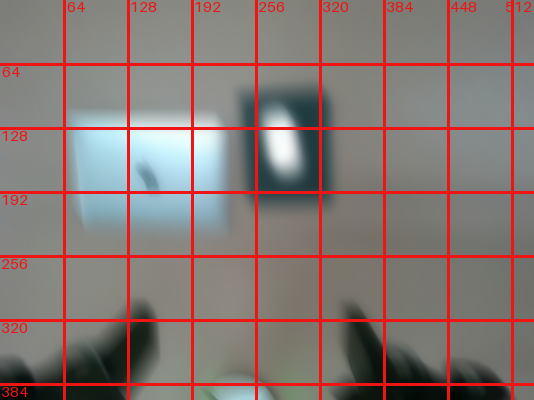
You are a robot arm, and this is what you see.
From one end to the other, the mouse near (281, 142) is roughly 0.113 m.
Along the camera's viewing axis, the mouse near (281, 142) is 0.591 m out.
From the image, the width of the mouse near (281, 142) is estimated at 0.060 m.
